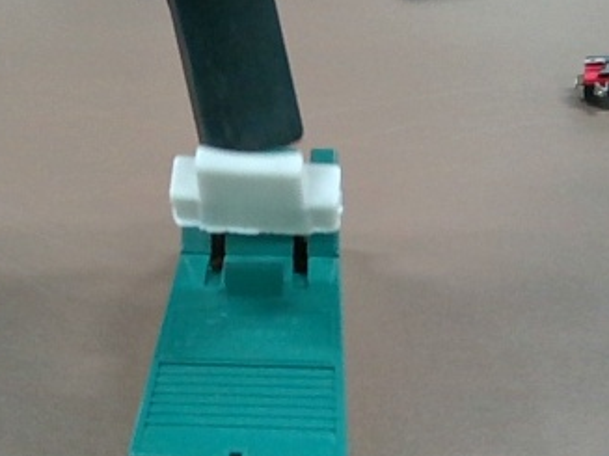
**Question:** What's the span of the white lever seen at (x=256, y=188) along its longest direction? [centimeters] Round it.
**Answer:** It comes to about 4 centimeters.

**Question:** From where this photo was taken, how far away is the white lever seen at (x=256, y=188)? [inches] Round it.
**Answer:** Its depth is about 7 inches.

